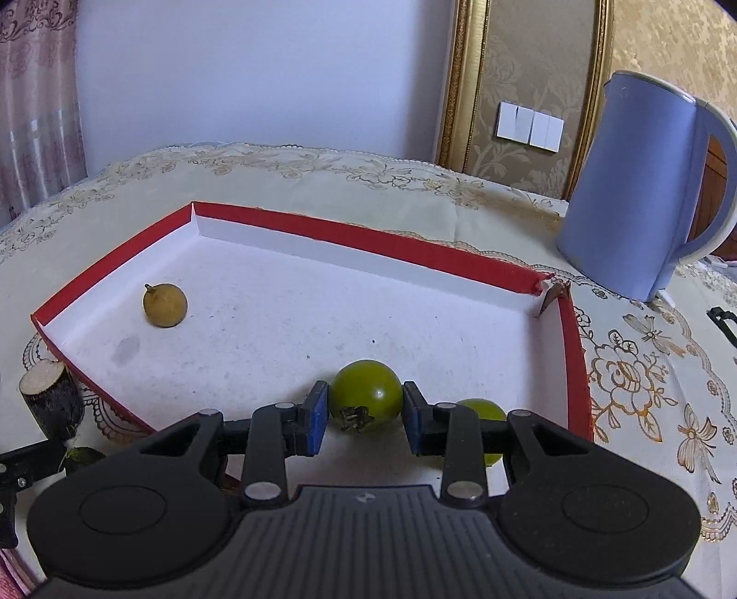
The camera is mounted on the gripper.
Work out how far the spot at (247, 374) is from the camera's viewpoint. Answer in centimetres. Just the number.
17.6
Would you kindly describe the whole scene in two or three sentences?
A black gripper holds a round green fruit over a shallow white box with a red rim, where some other fruit can be seen. The box sits on a pale tablecloth with a gold floral pattern, and a blue jug or kettle stands to the right. A plain pale wall, a curtain and gold-edged patterned panels are in the background.
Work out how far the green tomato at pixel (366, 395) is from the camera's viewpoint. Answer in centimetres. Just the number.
12.4
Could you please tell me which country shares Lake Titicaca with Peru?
Bolivia
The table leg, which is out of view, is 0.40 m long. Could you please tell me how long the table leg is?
The table leg is 0.40 m long.
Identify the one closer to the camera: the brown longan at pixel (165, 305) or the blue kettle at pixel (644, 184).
brown longan
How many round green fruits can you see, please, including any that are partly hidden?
Two green fruits
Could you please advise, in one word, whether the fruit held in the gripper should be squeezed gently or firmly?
Gently
